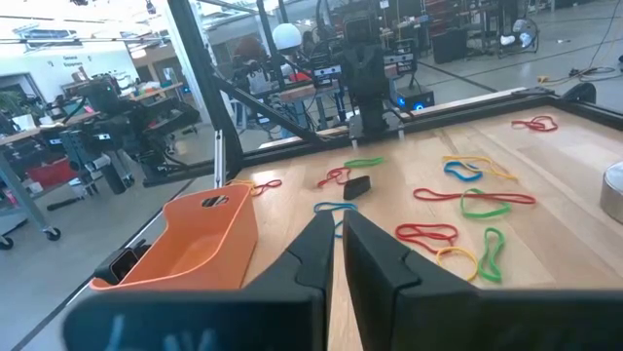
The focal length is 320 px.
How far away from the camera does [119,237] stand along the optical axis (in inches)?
107.26

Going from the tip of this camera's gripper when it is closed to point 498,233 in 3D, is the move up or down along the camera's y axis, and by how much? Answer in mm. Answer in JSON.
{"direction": "down", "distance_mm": 45}

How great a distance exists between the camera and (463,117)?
28.05 inches

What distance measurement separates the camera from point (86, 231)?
3.050 m

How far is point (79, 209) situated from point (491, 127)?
4423mm

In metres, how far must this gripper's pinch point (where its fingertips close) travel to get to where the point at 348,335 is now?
0.211

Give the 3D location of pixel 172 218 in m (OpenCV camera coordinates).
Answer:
(-0.202, 0.062, 0.468)

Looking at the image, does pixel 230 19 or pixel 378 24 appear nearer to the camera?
pixel 378 24

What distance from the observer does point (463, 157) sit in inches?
21.48

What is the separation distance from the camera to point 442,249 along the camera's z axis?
1.149ft

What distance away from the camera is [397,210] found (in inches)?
17.66

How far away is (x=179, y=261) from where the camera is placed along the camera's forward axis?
1.480 feet

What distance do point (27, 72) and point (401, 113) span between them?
17.254ft

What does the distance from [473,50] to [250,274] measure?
5231 mm

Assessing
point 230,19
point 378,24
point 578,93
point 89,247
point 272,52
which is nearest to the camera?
point 378,24

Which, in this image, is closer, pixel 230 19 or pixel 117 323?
pixel 117 323

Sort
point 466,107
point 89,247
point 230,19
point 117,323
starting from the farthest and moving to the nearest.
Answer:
point 230,19, point 89,247, point 466,107, point 117,323

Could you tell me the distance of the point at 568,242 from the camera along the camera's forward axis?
1.029ft

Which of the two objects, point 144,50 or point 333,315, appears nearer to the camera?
point 333,315

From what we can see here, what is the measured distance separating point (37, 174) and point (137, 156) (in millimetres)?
4383

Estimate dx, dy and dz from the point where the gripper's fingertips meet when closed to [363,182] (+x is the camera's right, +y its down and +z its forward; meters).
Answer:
(0.076, -0.008, 0.407)

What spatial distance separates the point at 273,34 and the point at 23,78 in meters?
3.908

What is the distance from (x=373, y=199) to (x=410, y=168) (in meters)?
0.118

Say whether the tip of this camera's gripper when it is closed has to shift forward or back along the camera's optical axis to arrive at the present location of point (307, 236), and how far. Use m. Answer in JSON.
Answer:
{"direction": "back", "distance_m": 0.025}

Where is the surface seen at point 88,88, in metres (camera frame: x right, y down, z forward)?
(-0.484, -0.192, 0.687)

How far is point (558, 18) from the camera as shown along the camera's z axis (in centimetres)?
497.2

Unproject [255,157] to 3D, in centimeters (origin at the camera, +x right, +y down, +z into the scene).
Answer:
(-13.7, -4.8, 80.4)
